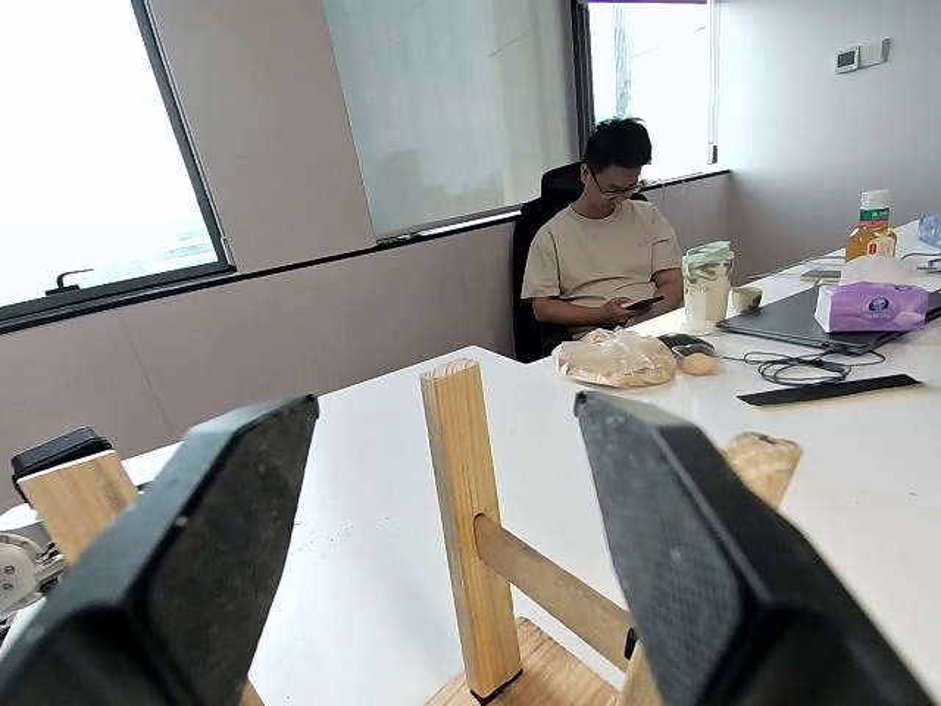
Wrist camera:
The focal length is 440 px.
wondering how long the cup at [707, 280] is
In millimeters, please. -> ~146 millimeters
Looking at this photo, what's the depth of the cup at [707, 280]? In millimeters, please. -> ~836 millimeters
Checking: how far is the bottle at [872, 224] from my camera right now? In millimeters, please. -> ~747 millimeters
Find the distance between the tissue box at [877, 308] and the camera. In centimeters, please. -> ~66.4 centimeters
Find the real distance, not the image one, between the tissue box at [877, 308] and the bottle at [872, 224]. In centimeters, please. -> ~19.0 centimeters
